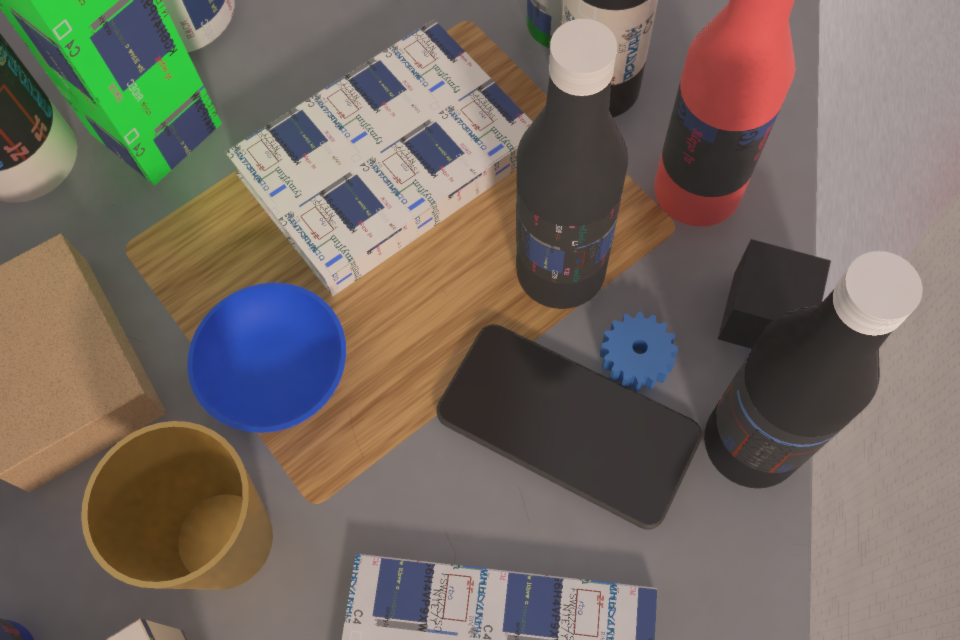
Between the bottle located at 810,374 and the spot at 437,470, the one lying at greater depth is the spot at 437,470.
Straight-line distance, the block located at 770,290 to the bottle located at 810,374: 15.2 cm.
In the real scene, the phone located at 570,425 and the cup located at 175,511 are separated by 24.3 cm, point to point.
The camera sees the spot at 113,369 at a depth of 58.8 cm.
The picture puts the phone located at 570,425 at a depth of 60.0 cm.
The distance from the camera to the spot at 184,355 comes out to 63.6 cm.
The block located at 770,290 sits 58.6 cm from the camera.
